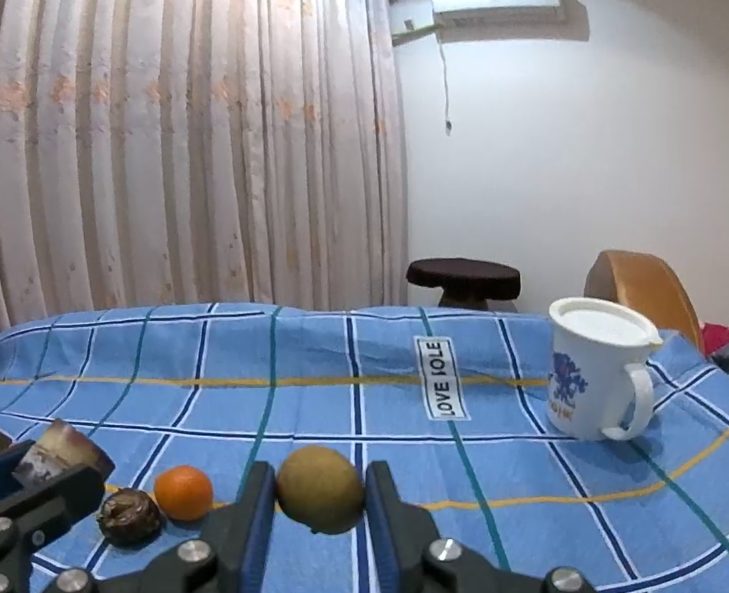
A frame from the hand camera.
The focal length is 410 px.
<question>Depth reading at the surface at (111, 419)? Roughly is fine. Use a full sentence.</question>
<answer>The surface at (111, 419) is at a depth of 12 inches.</answer>
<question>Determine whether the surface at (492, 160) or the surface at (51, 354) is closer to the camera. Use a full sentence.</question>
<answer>Of the surface at (492, 160) and the surface at (51, 354), the one in front from the camera's view is the surface at (51, 354).</answer>
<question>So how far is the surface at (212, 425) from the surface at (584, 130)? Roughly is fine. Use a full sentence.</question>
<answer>The actual distance between the surface at (212, 425) and the surface at (584, 130) is close to 97 inches.</answer>
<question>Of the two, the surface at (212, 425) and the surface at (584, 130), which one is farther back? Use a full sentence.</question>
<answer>Between the surface at (212, 425) and the surface at (584, 130), the greater distance from the camera belongs to the surface at (584, 130).</answer>
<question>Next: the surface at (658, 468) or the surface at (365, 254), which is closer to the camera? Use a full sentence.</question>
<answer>Measured from the camera, the closer of the surface at (658, 468) and the surface at (365, 254) is the surface at (658, 468).</answer>
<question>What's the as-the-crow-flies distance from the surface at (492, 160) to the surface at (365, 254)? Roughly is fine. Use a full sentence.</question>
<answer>Taking depth into account, the surface at (492, 160) and the surface at (365, 254) are 39 inches apart.</answer>
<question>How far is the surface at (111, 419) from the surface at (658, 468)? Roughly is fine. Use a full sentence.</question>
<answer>Taking depth into account, the surface at (111, 419) and the surface at (658, 468) are 18 inches apart.</answer>
